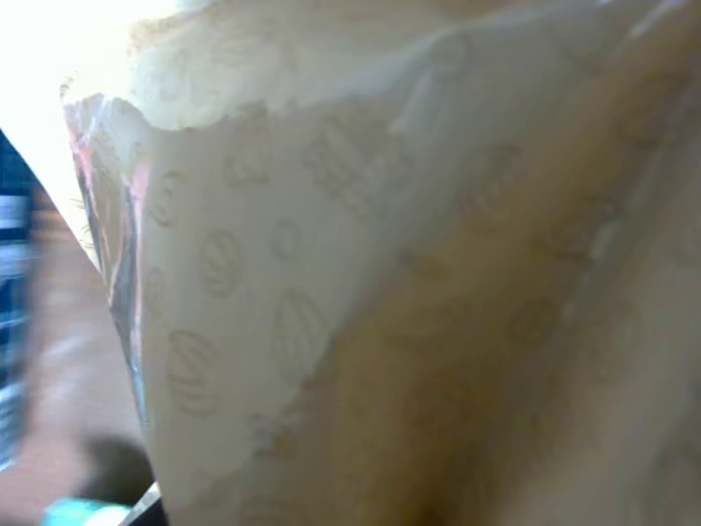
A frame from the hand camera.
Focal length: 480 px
Operator: What depth does the camera see pixel x=12, y=268 at (inches)? A rough figure will do. Reply in plain English.
Robot: Along the camera's viewing axis, pixel x=12, y=268 is 8 inches out.
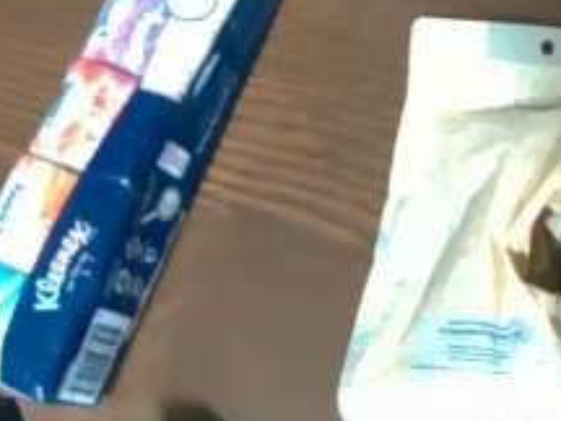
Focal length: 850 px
Operator: What depth does the camera see pixel x=525, y=100 at (inches)? A rough figure will do. Reply in plain English.
Robot: Along the camera's viewing axis, pixel x=525, y=100 is 16 inches out.
